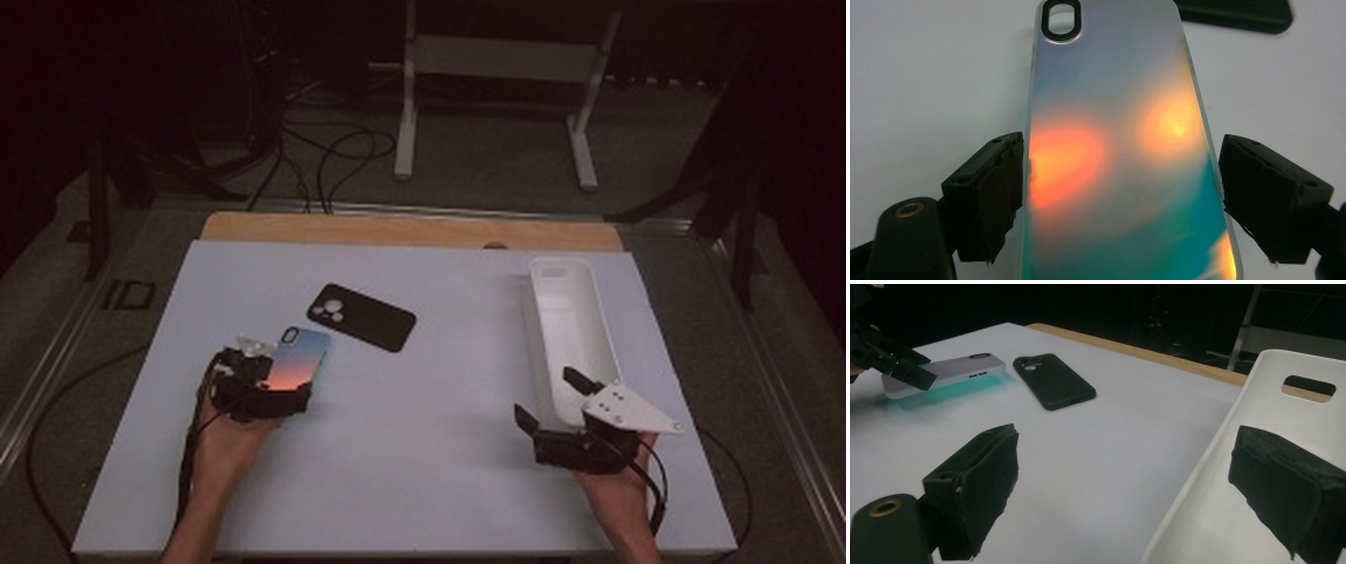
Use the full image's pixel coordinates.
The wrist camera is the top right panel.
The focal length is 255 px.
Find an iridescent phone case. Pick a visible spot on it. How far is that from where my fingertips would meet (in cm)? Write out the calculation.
Where the fingertips would meet: at (1119, 157), depth ≈ 11.4 cm
Iridescent phone case: at (1125, 153), depth ≈ 8.8 cm
Ahead = object depth - fingertip depth = 8.8 - 11.4 = -2.6 cm
Right of the fingertips ≈ 0.0 cm
Down from the fingertips ≈ -0.3 cm
Distance = sqrt(ahead^2 + right^2 + down^2) = sqrt((-2.6)^2 + 0.0^2 + (-0.3)^2) = 2.6 cm
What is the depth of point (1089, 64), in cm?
10.2
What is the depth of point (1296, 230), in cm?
6.2
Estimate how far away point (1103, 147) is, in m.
0.09
